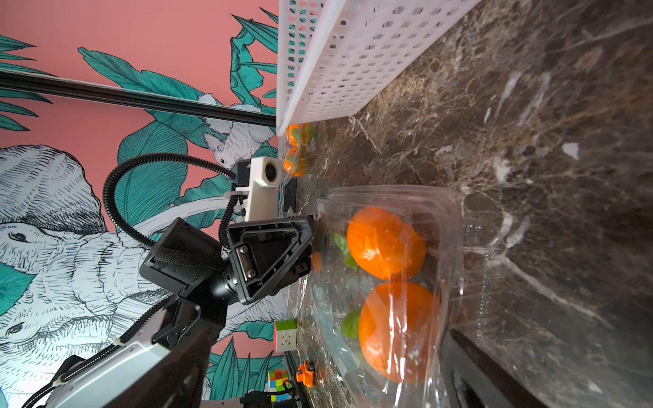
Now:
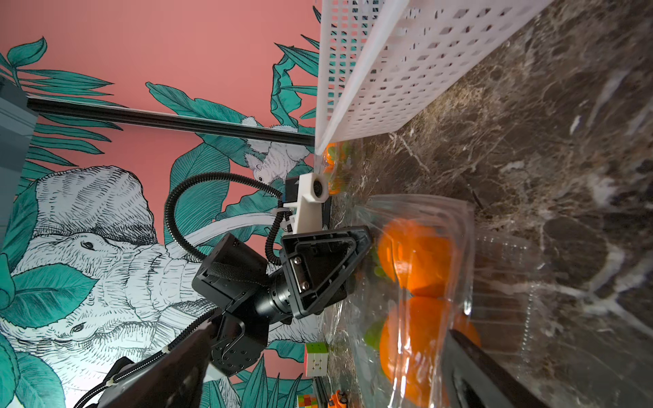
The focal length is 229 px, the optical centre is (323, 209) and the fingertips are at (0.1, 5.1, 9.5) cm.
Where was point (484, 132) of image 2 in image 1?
[425, 119]
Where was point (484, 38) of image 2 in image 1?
[423, 33]
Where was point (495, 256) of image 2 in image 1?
[430, 227]
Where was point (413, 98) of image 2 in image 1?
[366, 84]
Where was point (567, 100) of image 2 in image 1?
[483, 94]
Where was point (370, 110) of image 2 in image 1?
[327, 94]
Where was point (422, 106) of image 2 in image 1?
[375, 91]
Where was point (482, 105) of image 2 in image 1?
[423, 94]
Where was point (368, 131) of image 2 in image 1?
[327, 114]
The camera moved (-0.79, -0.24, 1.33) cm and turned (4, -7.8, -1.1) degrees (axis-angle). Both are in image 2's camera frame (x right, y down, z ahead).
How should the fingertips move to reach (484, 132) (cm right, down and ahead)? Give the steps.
In image 1: (425, 119)
Lens distortion: small
Without the rotation = (425, 119) rotated by (-4, 7.8, 1.1) degrees = (463, 133)
Disparity in x = 463 − 484 = -21 px
Pixels from centre = 463 − 323 = 140 px
Depth = (focal length × move right − pixels from centre × move ahead) ÷ disparity = (229 × (-0.79) − 140 × 1.33) ÷ (-21) = (-180.91 − 186.2) ÷ (-21) = -367.11 ÷ (-21) = 17.5 cm
Right of the camera ≈ 12.4 cm
Down from the camera ≈ -5.5 cm
Offset = (right, down, depth) − fingertips = (12.4, -5.5, 17.5) − (0.1, 5.1, 9.5) = (12.3, -10.6, 8.0) cm
Between the fingers? no
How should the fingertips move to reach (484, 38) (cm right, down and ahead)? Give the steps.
In image 1: (423, 33)
Lens distortion: small
Without the rotation = (423, 33) rotated by (-4, 7.8, 1.1) degrees = (460, 48)
Disparity in x = 460 − 484 = -24 px
Pixels from centre = 460 − 323 = 137 px
Depth = (focal length × move right − pixels from centre × move ahead) ÷ disparity = (229 × (-0.79) − 137 × 1.33) ÷ (-24) = (-180.91 − 182.21) ÷ (-24) = -363.12 ÷ (-24) = 15.1 cm
Right of the camera ≈ 10.7 cm
Down from the camera ≈ -10.6 cm
Offset = (right, down, depth) − fingertips = (10.7, -10.6, 15.1) − (0.1, 5.1, 9.5) = (10.6, -15.7, 5.6) cm
Between the fingers? no
